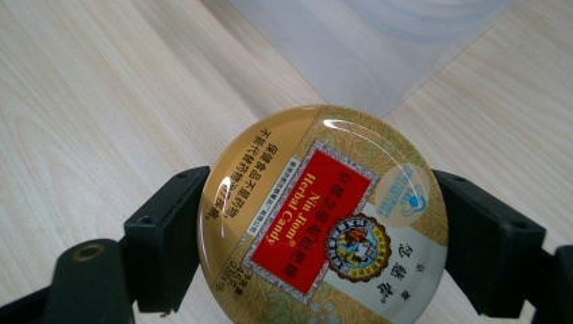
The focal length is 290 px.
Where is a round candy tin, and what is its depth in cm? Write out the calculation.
Location: (323, 230)
Edge pixels: (199, 213), (445, 213)
Apparent span = 445 − 199 = 246 px
Real span ≈ 6.6 cm
Distance = focal length × real span / apparent span = 290 × 6.6 / 246 = 7.8 cm
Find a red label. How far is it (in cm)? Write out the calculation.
Location: (329, 189)
Edge pixels: (278, 275), (345, 165)
Apparent span = √((345 − 278)² + (275 − 165)²) = 129 px
Real span ≈ 3.3 cm
Distance = focal length × real span / apparent span = 290 × 3.3 / 129 = 7.4 cm
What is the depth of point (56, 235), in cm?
17.7
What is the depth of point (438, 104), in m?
0.214
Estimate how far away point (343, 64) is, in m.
0.220
